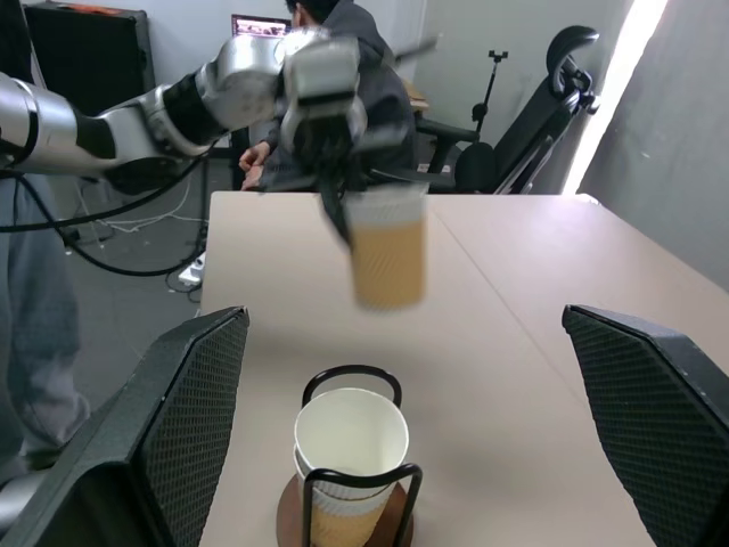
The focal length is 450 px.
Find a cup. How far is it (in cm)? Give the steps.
Position in the image: (385, 215)
Edges: (352, 246), (425, 246)
Apparent size = 425 - 352 = 73 px
Actual size ≈ 5.8 cm
Depth = focal length · actual size / apparent size = 450 · 5.8 / 73 = 35.8 cm
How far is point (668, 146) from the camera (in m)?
1.168
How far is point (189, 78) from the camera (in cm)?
38.5
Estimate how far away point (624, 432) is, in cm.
8.1
